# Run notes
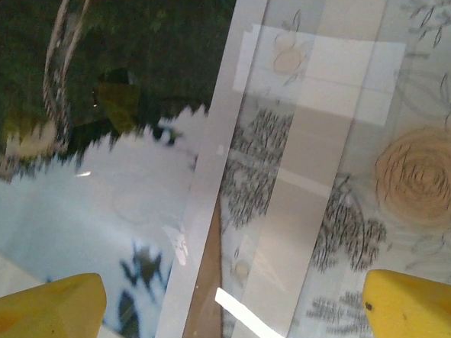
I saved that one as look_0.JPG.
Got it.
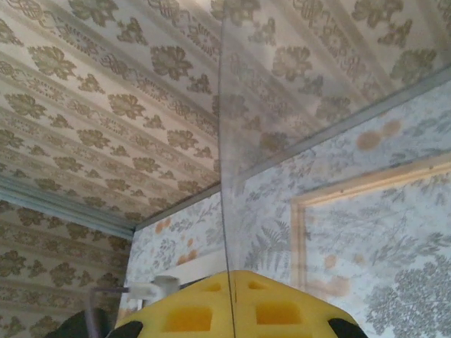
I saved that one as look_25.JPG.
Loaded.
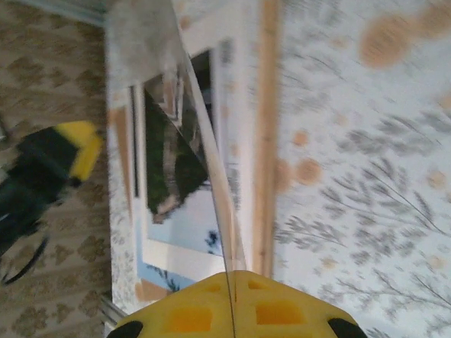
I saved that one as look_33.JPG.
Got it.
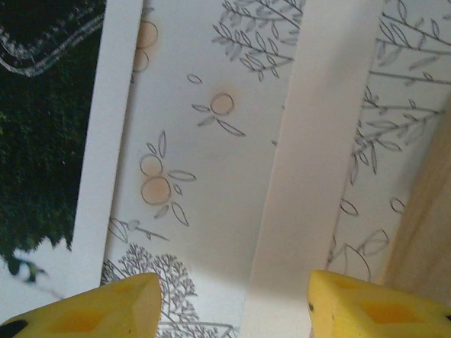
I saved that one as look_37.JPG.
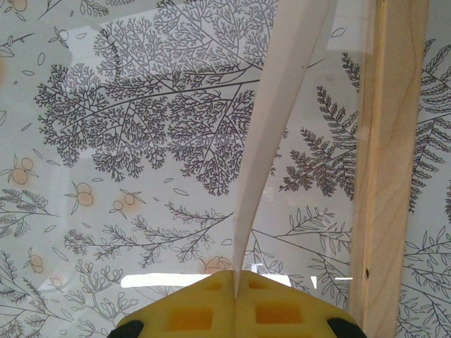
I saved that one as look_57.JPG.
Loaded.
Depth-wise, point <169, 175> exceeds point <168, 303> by 9.7 cm.
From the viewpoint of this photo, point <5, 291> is 21.8 cm away.
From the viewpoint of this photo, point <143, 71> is 15.8 cm away.
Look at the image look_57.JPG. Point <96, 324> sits 20.6 cm from the camera.
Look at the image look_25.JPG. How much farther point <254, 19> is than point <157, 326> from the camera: 36.5 cm.
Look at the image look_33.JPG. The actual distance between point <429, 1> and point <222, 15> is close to 26.1 cm.
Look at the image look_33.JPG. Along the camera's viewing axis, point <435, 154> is 23.6 cm out.
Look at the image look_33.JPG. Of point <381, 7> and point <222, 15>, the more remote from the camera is point <222, 15>.
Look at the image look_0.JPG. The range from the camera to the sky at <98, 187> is 18.6 cm.
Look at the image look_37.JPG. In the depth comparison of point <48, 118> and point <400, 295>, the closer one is point <400, 295>.
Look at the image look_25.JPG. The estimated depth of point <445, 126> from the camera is 41.8 cm.
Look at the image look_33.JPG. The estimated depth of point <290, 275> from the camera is 33.9 cm.
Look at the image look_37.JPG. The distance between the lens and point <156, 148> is 11.7 cm.
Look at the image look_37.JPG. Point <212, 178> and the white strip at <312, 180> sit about 3.6 cm from each other.
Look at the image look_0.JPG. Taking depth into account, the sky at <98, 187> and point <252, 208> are 10.1 cm apart.
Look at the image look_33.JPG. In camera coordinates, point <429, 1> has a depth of 23.8 cm.
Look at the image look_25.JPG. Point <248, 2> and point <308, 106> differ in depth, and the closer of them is point <248, 2>.
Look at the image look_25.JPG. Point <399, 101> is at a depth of 48.9 cm.
